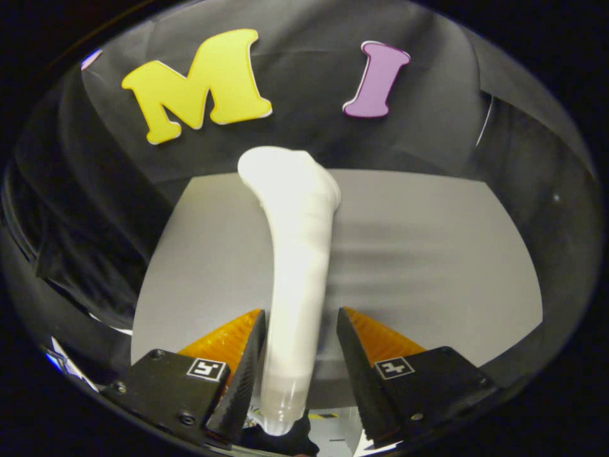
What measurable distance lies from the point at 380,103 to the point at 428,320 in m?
0.590

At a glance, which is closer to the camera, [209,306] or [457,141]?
[209,306]

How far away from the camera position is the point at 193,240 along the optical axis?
18.2 centimetres

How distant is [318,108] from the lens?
44.6 centimetres

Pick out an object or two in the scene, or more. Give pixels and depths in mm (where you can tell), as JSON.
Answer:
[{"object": "grey garment", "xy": [431, 254], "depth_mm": 164}, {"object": "white garment steamer", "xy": [297, 254]}]

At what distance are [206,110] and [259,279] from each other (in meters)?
0.484

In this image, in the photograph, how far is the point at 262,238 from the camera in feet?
0.597

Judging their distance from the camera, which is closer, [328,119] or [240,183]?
[240,183]

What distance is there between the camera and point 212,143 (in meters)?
0.479

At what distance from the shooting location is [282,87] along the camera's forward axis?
0.373 m

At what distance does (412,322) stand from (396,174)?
0.210m

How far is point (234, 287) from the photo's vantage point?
15.0 cm

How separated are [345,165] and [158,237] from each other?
1.940 feet

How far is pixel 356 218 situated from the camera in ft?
0.641

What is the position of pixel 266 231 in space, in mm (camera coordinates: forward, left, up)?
(187, 35, -4)

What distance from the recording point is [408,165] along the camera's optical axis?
2.050 feet

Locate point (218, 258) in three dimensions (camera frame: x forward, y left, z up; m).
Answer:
(0.168, 0.076, -0.030)

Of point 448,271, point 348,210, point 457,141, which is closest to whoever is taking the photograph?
point 448,271
